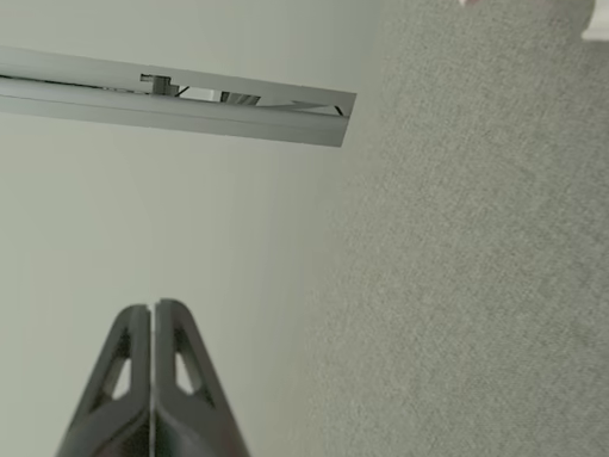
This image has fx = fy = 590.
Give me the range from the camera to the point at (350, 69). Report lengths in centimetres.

The depth is 70.9 centimetres.

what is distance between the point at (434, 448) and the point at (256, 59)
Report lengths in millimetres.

Close to 524 millimetres.

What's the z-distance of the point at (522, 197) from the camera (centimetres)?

Looks like 22.9 centimetres.

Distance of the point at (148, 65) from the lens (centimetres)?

About 65.2 centimetres from the camera.

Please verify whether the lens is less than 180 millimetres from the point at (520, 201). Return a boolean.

False

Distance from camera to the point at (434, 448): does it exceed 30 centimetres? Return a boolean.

False

